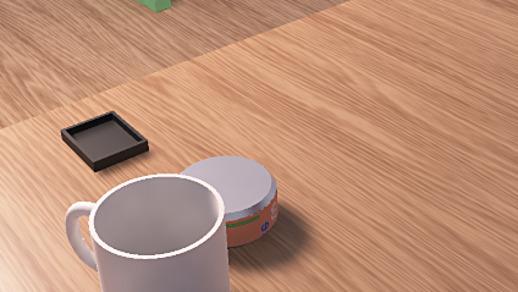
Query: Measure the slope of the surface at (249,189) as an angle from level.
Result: 0 deg
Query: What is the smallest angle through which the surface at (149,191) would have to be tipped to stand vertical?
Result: 0 deg
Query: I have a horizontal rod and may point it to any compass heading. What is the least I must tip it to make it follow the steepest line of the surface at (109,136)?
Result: 0 deg
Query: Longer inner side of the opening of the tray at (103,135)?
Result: 6.2 cm
